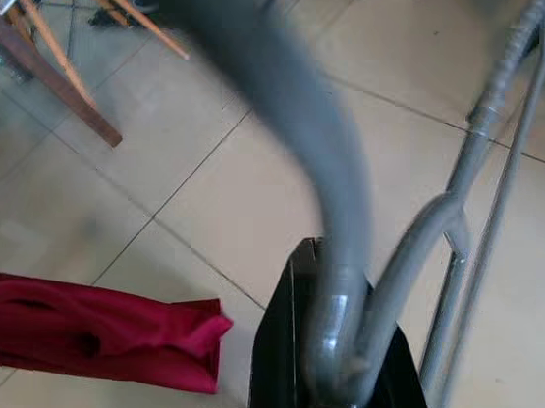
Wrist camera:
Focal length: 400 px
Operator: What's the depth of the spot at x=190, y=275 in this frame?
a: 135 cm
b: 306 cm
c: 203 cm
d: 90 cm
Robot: d
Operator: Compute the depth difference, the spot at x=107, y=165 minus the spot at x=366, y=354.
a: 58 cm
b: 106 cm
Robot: b
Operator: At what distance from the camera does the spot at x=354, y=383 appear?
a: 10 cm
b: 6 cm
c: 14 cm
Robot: b
